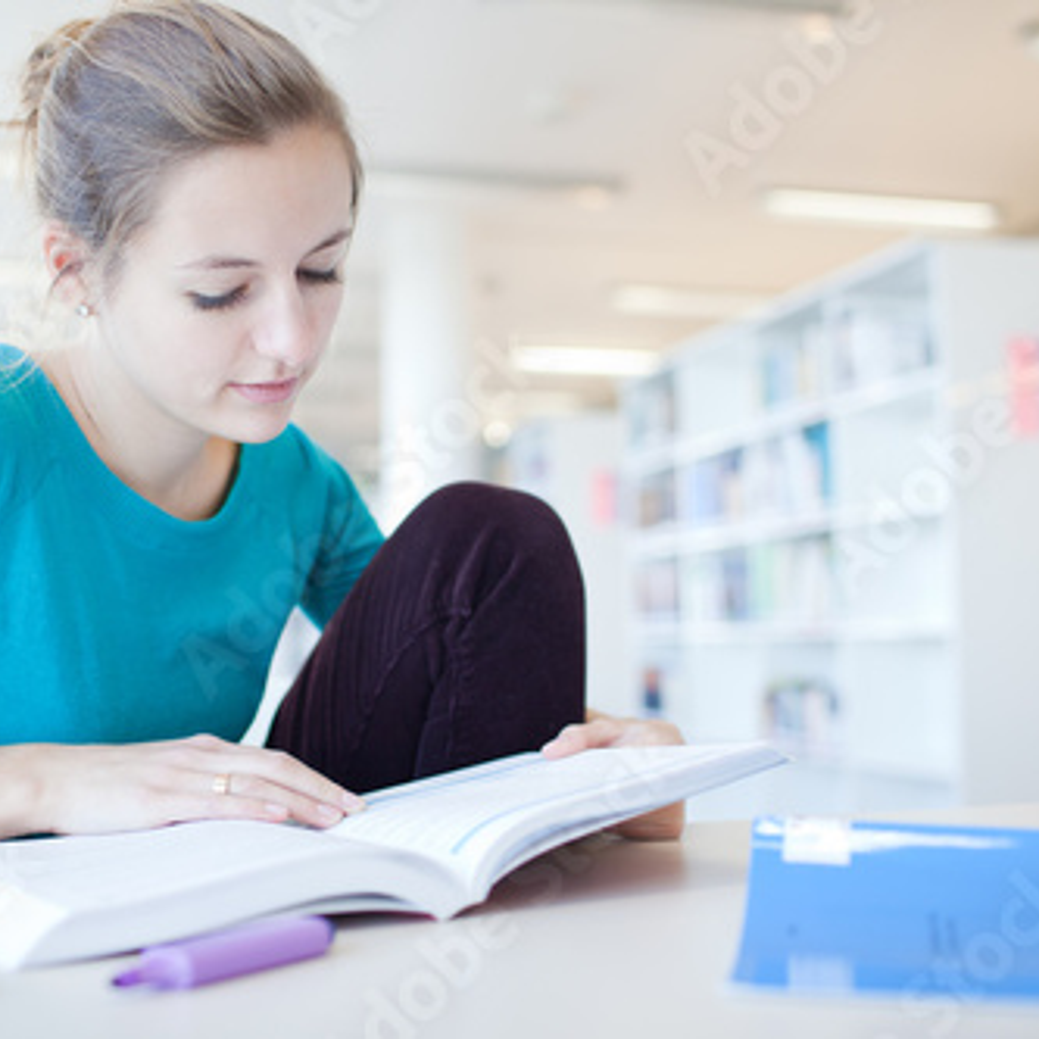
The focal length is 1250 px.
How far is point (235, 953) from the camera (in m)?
0.521
